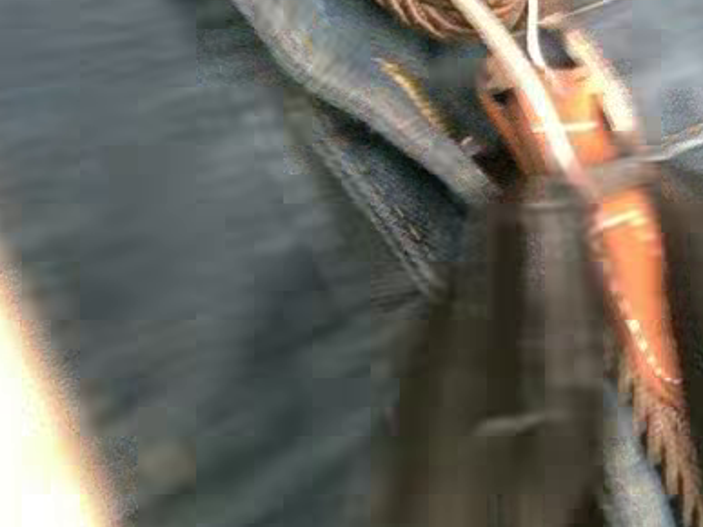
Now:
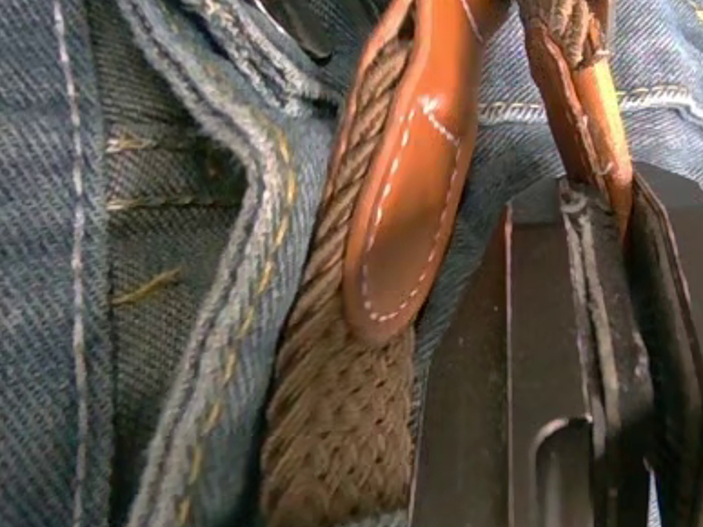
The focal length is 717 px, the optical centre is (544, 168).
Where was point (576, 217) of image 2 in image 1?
moved
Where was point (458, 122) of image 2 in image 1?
moved
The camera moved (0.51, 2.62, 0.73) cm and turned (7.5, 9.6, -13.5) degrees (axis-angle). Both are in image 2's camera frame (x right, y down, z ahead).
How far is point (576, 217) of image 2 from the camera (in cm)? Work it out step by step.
Match in image 1: it moved, so can't triangulate
Estimated depth ≈ 7.8 cm
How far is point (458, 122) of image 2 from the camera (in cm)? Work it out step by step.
Match in image 1: it moved, so can't triangulate
Estimated depth ≈ 8.9 cm
